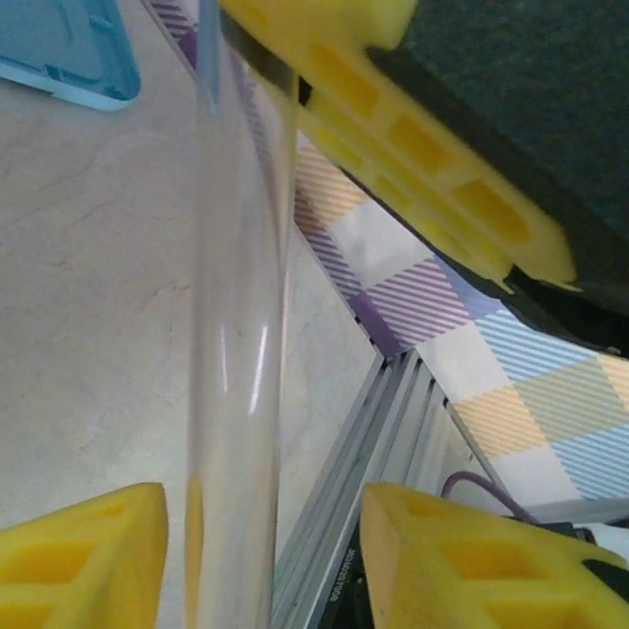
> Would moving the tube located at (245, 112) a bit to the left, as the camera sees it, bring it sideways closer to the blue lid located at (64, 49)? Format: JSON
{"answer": "yes"}
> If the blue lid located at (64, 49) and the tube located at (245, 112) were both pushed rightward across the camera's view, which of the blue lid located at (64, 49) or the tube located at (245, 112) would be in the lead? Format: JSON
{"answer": "the tube"}
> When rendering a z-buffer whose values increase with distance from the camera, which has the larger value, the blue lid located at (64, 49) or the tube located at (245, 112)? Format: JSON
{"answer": "the blue lid"}
